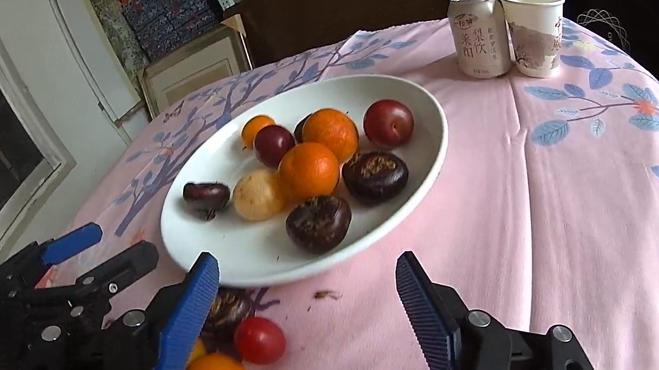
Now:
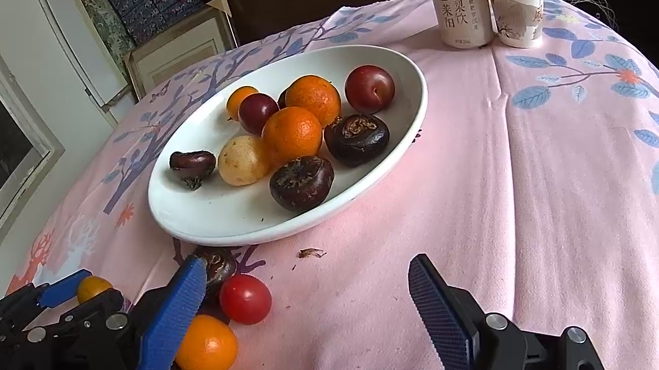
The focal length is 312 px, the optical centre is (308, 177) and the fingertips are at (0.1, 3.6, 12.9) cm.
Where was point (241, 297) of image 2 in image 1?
[255, 339]
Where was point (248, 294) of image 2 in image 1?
[263, 336]
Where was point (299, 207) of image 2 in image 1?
[316, 248]
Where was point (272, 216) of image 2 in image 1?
[288, 256]
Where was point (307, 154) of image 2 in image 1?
[324, 193]
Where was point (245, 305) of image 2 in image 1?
[259, 347]
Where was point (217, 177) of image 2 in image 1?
[231, 209]
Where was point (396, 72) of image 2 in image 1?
[415, 106]
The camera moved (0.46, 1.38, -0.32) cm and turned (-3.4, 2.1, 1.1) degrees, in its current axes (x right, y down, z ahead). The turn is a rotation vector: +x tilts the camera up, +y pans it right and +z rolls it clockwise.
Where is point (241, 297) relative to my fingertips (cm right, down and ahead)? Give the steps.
Same point in image 1: (255, 339)
Lens distortion: too large to triangulate
Depth ≈ 15.2 cm
Right of the camera ≈ -3.5 cm
Down from the camera ≈ 6.3 cm
From the fingertips = (right, down, depth) - fingertips = (-3.5, 6.3, 15.2) - (0.1, 3.6, 12.9) = (-3.6, 2.7, 2.3) cm
Between the fingers? no
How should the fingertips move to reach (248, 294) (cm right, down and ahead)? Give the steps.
Same point in image 1: (263, 336)
Lens distortion: too large to triangulate
Depth ≈ 15.4 cm
Right of the camera ≈ -3.2 cm
Down from the camera ≈ 6.2 cm
From the fingertips = (right, down, depth) - fingertips = (-3.2, 6.2, 15.4) - (0.1, 3.6, 12.9) = (-3.3, 2.6, 2.5) cm
Between the fingers? no
